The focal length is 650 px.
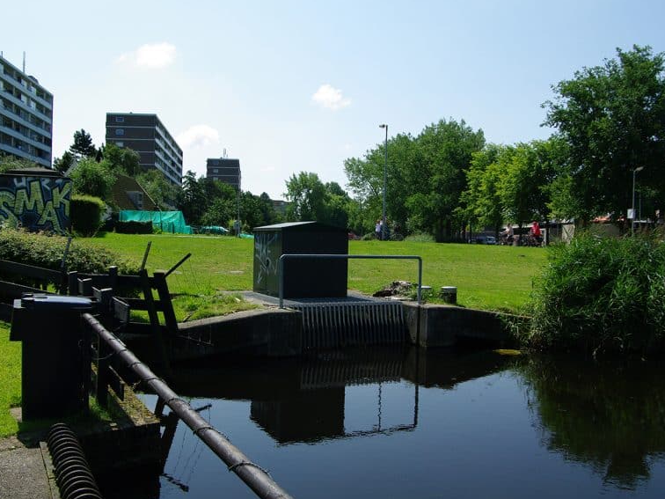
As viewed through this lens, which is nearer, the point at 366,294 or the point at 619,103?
the point at 366,294

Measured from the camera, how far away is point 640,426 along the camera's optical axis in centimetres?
790

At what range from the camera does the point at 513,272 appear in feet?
73.7

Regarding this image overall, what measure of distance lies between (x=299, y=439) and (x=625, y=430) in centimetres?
380

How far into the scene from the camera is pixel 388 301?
13.0 metres

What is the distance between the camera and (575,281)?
1267 centimetres

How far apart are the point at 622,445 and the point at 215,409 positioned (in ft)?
15.0

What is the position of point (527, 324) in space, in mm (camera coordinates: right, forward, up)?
(3819, 13036, -1471)

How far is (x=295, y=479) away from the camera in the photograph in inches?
225

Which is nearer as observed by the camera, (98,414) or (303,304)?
(98,414)

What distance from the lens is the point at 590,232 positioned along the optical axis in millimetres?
14199

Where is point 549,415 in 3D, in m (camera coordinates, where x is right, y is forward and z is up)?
(2.69, 8.26, -2.07)

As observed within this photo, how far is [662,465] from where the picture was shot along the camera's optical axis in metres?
6.57

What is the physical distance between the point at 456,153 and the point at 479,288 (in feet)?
190

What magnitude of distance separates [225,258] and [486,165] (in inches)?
1989

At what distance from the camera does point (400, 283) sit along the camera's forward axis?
14.9 metres

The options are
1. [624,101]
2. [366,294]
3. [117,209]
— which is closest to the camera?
[366,294]

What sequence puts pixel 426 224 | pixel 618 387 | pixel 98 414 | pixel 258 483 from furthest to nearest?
pixel 426 224, pixel 618 387, pixel 98 414, pixel 258 483

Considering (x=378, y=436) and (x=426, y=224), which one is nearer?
(x=378, y=436)

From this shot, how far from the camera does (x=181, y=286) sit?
13159 millimetres

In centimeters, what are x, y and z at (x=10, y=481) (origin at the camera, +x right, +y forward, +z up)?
(-204, 405, -147)

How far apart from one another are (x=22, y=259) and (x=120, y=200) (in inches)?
2600

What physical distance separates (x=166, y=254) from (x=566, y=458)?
15.3 metres
